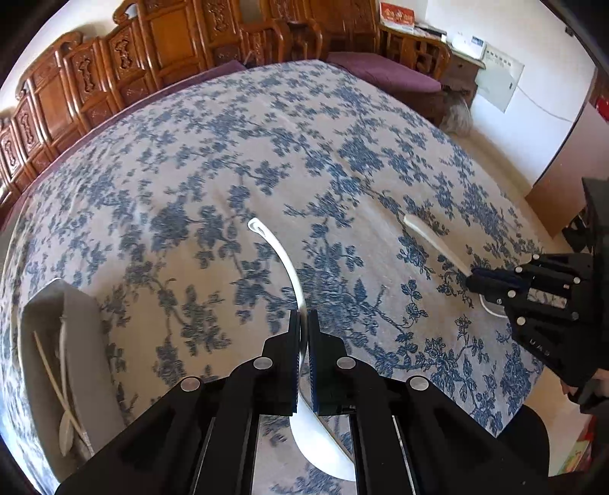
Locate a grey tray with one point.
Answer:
(61, 343)

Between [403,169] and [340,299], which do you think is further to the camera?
[403,169]

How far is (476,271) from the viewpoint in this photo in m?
0.169

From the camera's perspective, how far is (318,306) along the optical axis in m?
0.176

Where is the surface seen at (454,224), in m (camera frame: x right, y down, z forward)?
(0.162, -0.037, 0.214)

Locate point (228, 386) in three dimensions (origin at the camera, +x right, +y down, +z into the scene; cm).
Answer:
(-2.4, 4.1, 6.5)

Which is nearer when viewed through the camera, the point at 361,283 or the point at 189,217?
the point at 361,283

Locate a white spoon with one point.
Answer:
[289, 267]

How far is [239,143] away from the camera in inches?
10.76

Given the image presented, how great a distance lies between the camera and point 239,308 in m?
0.175

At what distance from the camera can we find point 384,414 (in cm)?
5.4

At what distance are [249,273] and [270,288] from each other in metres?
0.022

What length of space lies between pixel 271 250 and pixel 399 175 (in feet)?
0.567

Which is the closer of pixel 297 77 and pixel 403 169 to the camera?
pixel 403 169

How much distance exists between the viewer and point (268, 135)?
281 mm

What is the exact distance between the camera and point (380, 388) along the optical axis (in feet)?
0.211

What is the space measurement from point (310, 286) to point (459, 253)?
0.155m

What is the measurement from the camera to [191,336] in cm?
16.3

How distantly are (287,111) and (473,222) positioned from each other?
0.306 m
